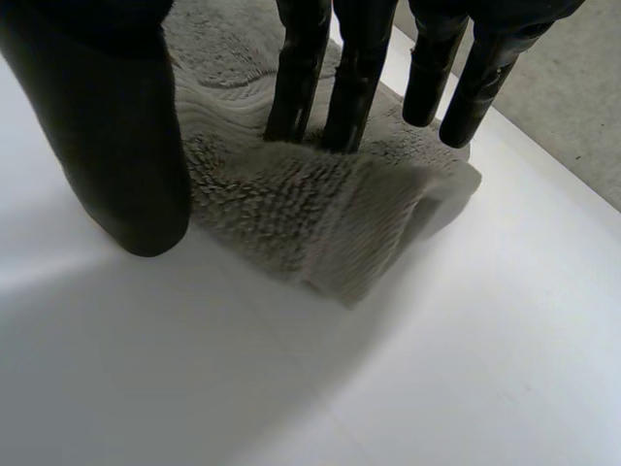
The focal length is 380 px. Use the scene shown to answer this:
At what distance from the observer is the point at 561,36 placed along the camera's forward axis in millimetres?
472

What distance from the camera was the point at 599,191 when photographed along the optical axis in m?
0.489

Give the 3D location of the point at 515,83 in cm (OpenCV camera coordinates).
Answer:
(28.3, -19.9, 51.5)

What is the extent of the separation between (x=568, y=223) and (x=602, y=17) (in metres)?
0.262

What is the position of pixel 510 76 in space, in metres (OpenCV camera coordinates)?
(0.277, -0.209, 0.516)

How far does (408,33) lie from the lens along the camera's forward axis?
1.896ft

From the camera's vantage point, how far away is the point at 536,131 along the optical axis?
1.686 ft

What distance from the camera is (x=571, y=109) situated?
0.486m

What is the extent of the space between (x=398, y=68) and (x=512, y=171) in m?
0.187

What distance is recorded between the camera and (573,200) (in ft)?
1.411

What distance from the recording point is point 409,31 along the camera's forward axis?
577 millimetres

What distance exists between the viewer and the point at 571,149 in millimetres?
496

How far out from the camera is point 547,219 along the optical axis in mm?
376

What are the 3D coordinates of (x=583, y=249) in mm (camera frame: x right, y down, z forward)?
(272, 19, 373)
